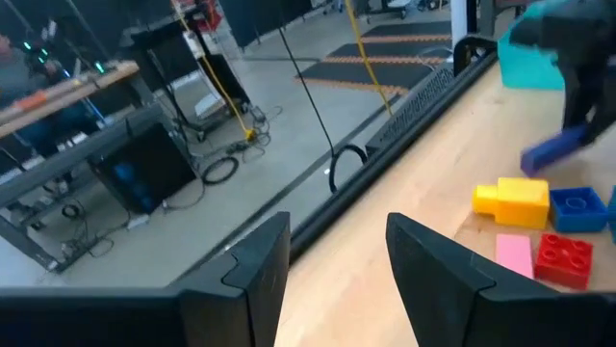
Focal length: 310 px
Prompt: Looking at this photo's reflection in a mirror, which side of the picture is the blue square block seen at column 578, row 207 on, right or left?
Response: left

Prompt: Nudging the blue square block seen at column 578, row 207 sideways with fingers on its left side in the camera's view: away from the gripper or toward the gripper?
Response: away from the gripper

Prompt: Which half of the picture (left or right) would you mask so that the small red block seen at column 563, row 264 stays visible?
Response: left

Prompt: If fog creeps into the image from the top edge, which of the small red block seen at column 563, row 264 or the blue square block seen at column 578, row 207 is swallowed first?
Response: the blue square block

